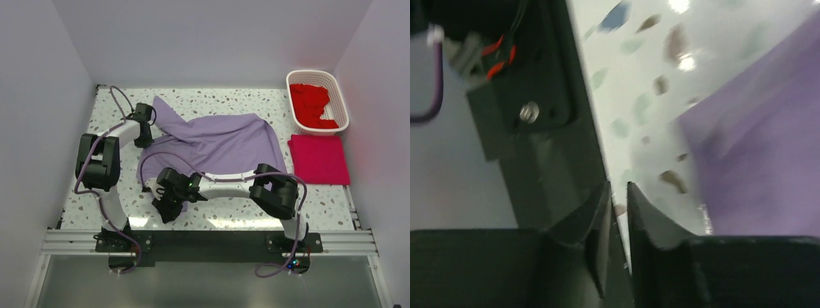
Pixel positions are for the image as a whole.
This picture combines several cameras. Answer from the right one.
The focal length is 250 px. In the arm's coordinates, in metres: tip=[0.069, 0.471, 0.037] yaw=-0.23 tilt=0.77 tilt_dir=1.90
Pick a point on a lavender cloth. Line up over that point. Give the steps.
Lavender cloth: pixel (755, 167)
Spot straight below the gripper: (637, 175)
Offset right in the image ≈ 0.071 m
Offset up in the image ≈ 0.016 m
Image right, in the arm's axes = (cos(yaw), sin(yaw)) = (cos(-0.23), sin(-0.23)) = (0.974, -0.228)
Image up, in the arm's axes = (-sin(yaw), cos(yaw)) = (0.228, 0.974)
Move = offset right · image right + offset up · image up = 0.071 · (0.974, -0.228) + 0.016 · (0.228, 0.974) = (0.073, -0.001) m
New position = tip + move = (0.069, 0.471) + (0.073, -0.001) = (0.142, 0.470) m
Length of the move = √(0.073² + (-0.001)²) = 0.073 m
Lined up before moving (within 0.02 m)? 0.073 ≥ 0.02, so no
